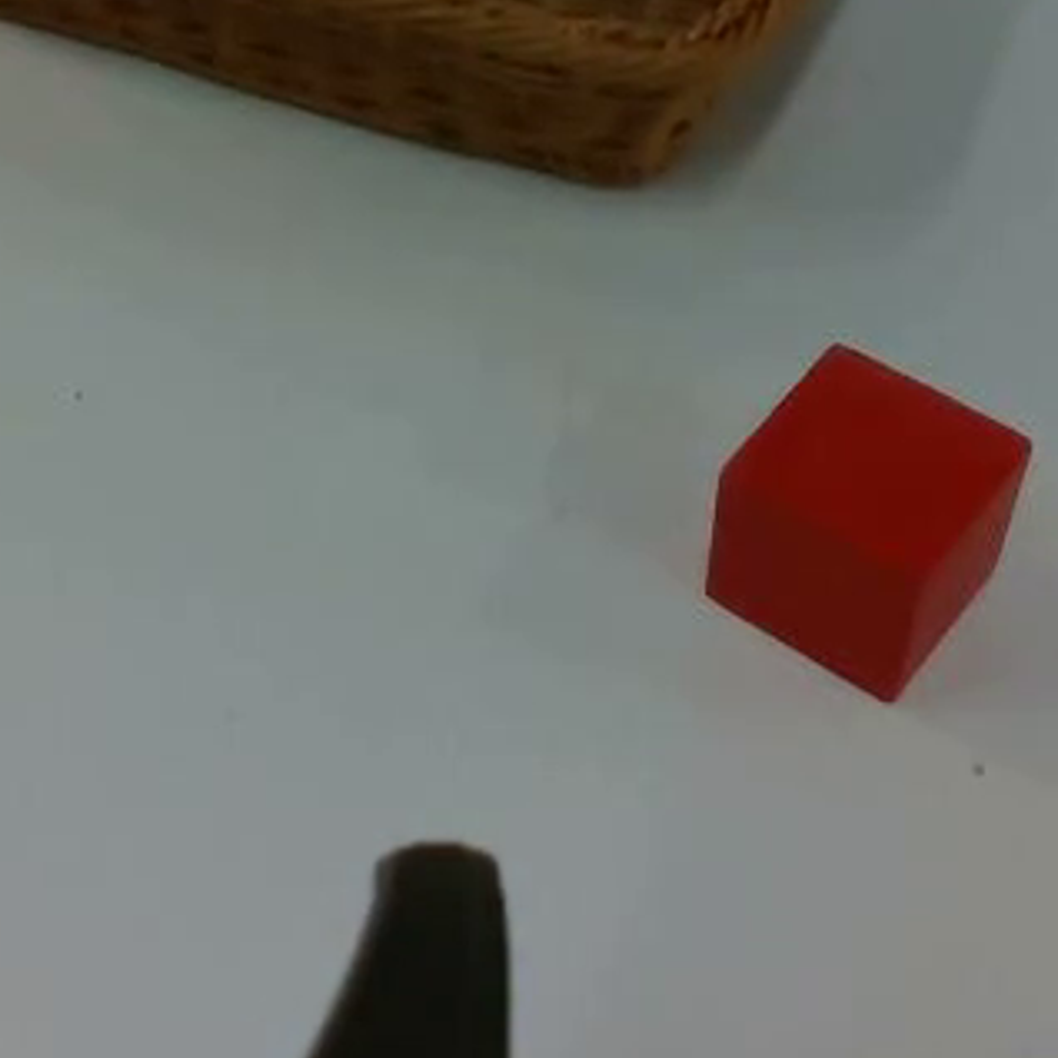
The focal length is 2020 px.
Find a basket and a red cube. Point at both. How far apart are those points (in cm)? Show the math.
Basket: pixel (407, 51), depth: about 53.6 cm
Red cube: pixel (870, 520), depth: about 42.7 cm
Difference in the image plane: about 15.3 cm
Depth difference = 53.6 - 42.7 = 10.9 cm
Distance = sqrt(difference in the image plane^2 + depth difference^2) = sqrt(15.3^2 + 10.9^2) = 18.8 cm
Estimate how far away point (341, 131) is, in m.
0.586
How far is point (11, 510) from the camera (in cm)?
50.0
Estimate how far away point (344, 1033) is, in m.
0.094
